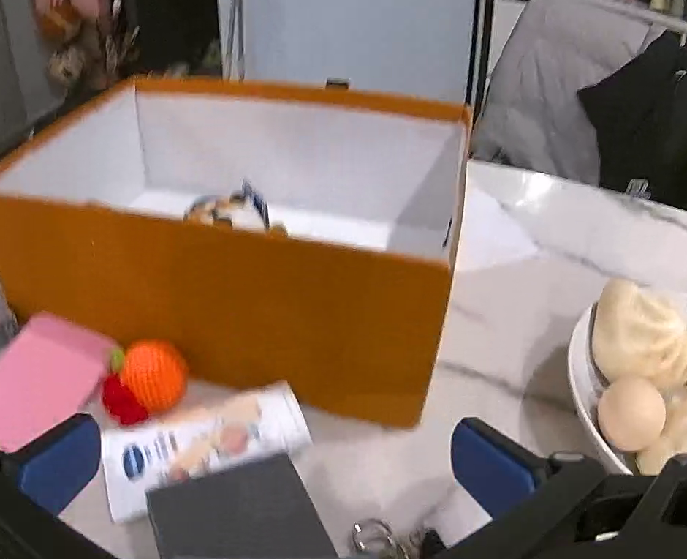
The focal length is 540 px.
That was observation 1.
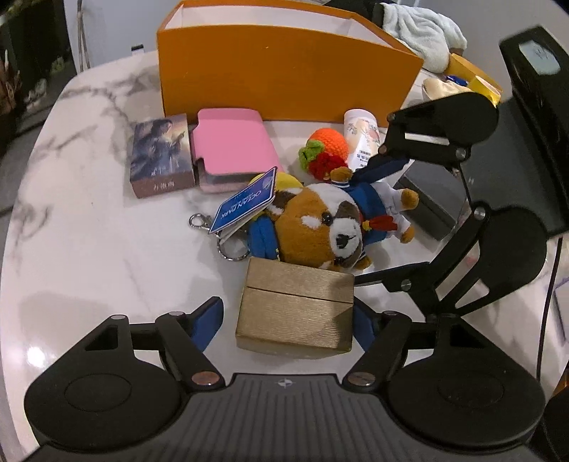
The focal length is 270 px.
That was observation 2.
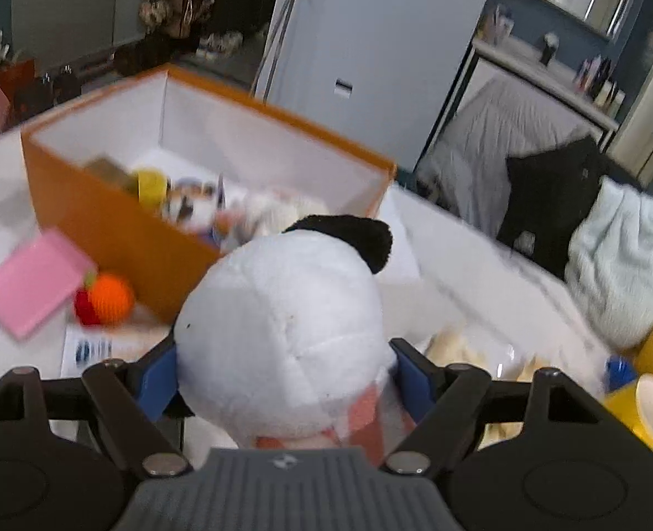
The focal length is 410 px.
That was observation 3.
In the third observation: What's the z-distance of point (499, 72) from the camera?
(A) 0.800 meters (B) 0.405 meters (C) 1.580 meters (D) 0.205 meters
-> C
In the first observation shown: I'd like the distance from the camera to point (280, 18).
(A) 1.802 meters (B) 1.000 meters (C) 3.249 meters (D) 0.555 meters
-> A
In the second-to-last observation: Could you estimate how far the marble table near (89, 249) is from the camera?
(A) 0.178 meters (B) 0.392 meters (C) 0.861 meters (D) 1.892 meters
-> A
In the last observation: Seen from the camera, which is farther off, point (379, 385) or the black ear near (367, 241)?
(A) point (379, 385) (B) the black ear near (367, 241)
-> B
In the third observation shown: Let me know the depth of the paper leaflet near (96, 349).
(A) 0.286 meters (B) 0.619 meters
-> A
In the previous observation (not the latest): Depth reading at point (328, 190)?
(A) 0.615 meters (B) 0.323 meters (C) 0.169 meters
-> C
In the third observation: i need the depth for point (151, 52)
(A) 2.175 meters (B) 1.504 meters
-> A
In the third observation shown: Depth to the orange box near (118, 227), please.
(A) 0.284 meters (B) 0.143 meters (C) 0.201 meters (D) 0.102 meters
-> A
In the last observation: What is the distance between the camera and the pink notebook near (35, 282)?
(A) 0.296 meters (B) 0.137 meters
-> A
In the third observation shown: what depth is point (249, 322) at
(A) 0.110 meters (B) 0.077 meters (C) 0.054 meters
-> A
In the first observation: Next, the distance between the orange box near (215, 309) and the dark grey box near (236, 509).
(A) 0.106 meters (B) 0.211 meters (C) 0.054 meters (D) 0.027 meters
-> A
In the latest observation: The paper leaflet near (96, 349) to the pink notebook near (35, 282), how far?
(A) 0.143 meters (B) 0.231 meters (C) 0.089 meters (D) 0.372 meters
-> C
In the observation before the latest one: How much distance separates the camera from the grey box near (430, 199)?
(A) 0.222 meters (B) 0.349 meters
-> A
